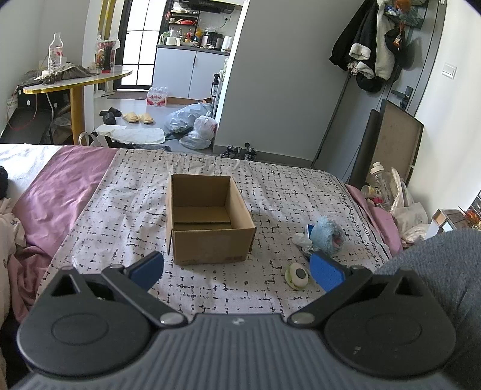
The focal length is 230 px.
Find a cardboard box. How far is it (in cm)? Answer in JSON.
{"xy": [209, 235], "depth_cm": 39.6}
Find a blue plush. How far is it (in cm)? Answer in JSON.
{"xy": [328, 236], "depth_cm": 51.6}
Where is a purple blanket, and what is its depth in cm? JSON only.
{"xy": [49, 209], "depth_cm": 45.8}
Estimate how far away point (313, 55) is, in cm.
136.2
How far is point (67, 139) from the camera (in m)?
1.27
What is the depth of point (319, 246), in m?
0.53
